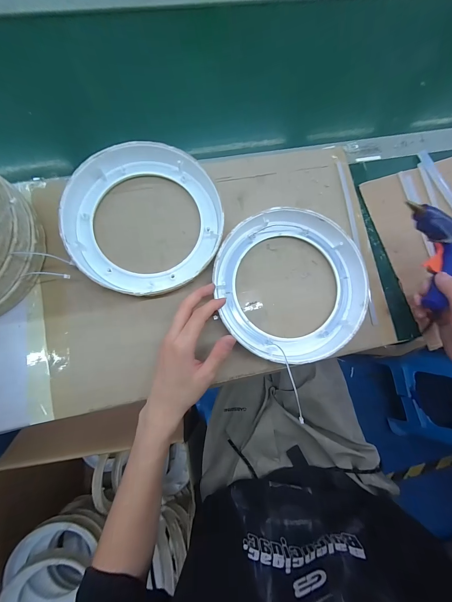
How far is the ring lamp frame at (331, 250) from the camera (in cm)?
35.2
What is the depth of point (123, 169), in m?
0.333
